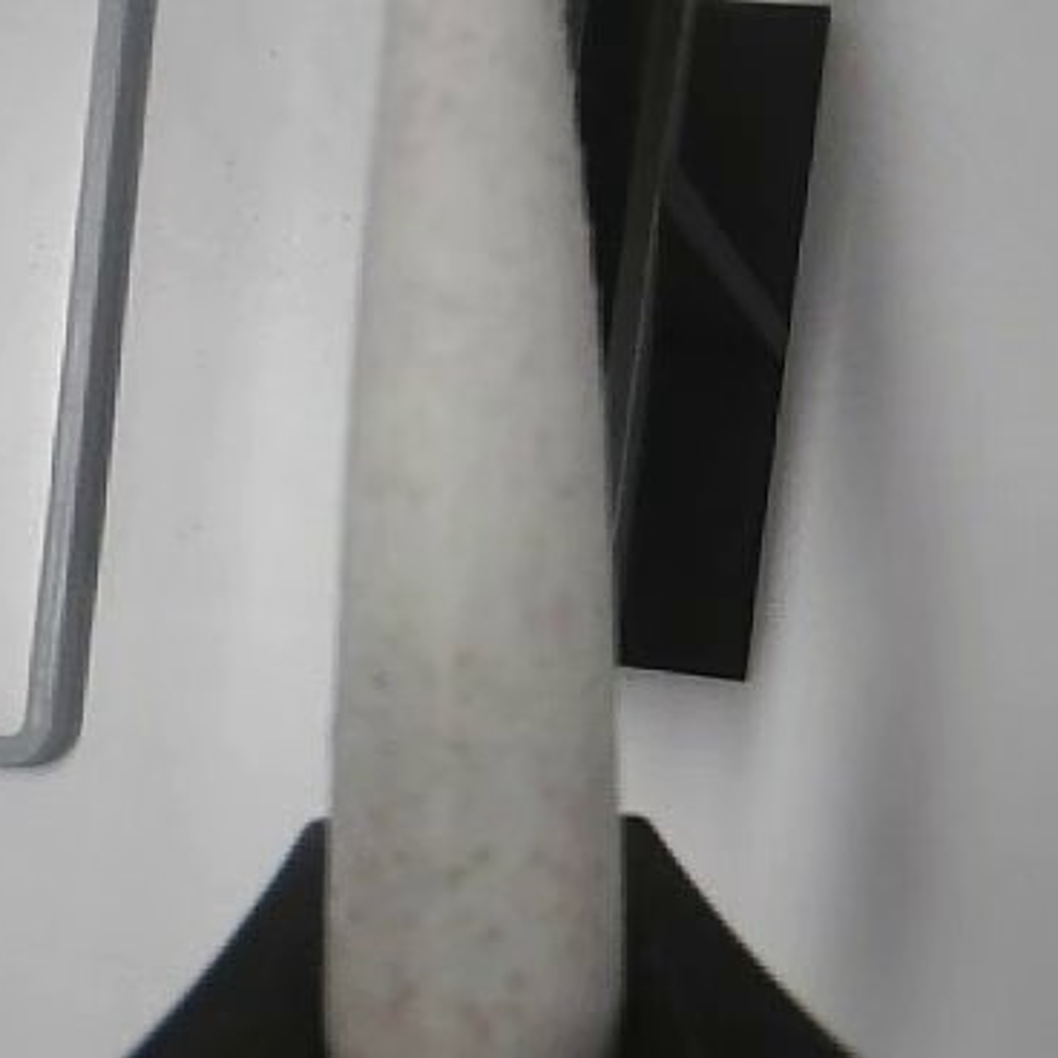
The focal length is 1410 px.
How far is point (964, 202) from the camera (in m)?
0.331
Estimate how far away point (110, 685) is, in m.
0.358
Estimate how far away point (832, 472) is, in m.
0.336
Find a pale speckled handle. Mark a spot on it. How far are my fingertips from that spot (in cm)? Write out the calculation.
Where the fingertips would meet: pixel (480, 932), depth ≈ 12.1 cm
Pale speckled handle: pixel (472, 840), depth ≈ 8.1 cm
Ahead = object depth - fingertip depth = 8.1 - 12.1 = -4.0 cm
Right of the fingertips ≈ 0.0 cm
Down from the fingertips ≈ -1.4 cm
Straight-line distance = √(ahead² + right² + down²) = √((-4.0)² + 0.0² + (-1.4)²) = 4.2 cm
